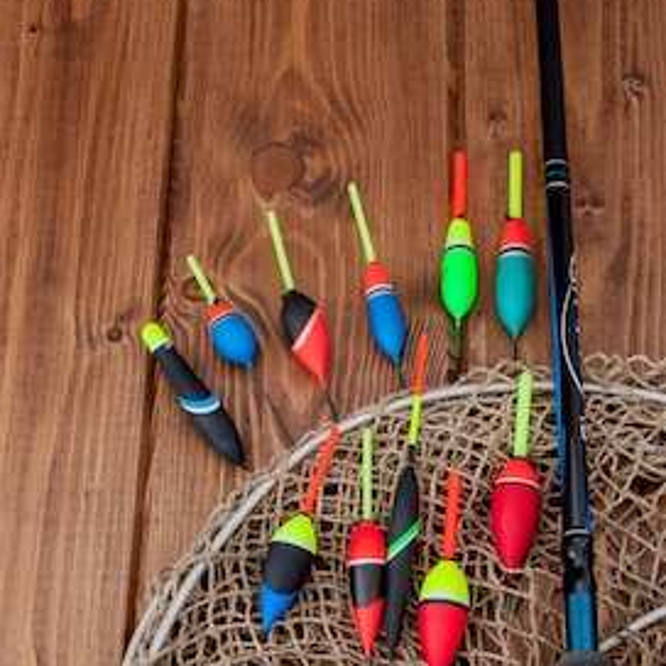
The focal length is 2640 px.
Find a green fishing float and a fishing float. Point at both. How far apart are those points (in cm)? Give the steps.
Green fishing float: pixel (459, 255), depth ≈ 103.5 cm
Fishing float: pixel (405, 517), depth ≈ 96.1 cm
Difference in the image plane ≈ 10.4 cm
Depth difference = 103.5 - 96.1 = 7.4 cm
Straight-line distance = √(difference in the image plane² + depth difference²) = √(10.4² + 7.4²) = 12.8 cm
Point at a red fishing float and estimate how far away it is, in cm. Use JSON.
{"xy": [368, 559], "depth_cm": 95.2}
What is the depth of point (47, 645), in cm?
100.6
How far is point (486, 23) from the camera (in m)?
1.11
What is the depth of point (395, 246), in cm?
106.9
